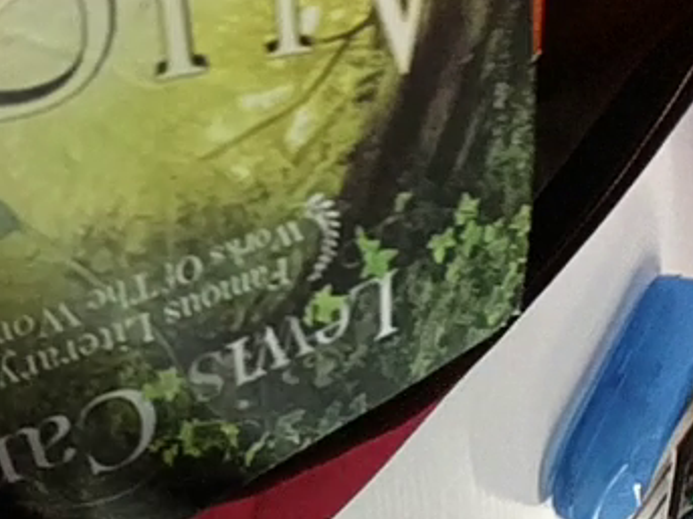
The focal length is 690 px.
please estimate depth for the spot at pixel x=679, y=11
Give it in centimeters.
14.3 centimeters
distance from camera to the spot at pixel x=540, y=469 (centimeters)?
33.2 centimeters
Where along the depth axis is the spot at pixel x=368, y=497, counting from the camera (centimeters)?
24.0 centimeters
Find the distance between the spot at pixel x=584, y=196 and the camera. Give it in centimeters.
13.3 centimeters
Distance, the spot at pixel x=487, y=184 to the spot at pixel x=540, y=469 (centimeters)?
26.7 centimeters
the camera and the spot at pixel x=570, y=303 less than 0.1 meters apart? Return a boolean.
false
